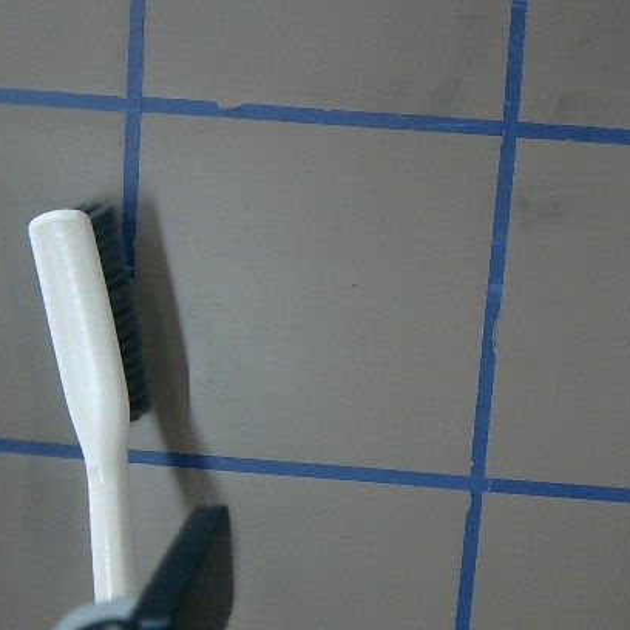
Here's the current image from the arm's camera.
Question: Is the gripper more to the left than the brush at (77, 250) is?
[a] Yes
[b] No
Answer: b

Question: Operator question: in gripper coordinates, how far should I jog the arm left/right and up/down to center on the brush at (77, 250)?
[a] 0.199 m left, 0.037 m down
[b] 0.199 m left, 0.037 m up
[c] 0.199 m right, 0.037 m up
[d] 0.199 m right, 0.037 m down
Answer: b

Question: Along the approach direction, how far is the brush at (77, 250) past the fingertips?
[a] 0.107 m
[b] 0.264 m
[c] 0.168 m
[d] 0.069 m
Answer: b

